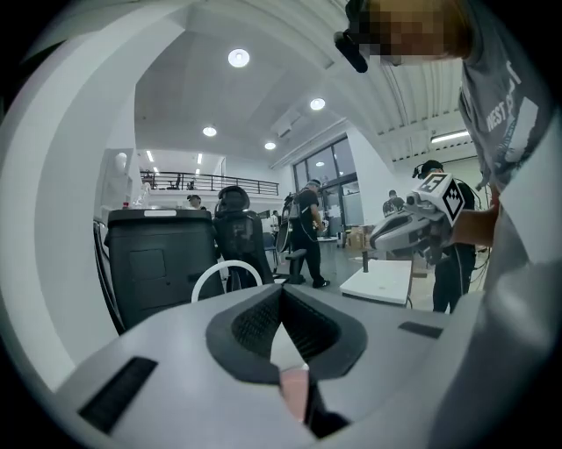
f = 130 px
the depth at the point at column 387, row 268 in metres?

0.89 m

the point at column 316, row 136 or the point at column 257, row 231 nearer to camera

The point at column 257, row 231

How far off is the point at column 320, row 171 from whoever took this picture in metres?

5.83 m

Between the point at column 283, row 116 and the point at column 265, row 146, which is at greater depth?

The point at column 265, row 146

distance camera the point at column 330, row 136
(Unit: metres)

4.76 m

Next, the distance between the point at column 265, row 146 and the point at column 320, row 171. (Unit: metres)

2.78 m

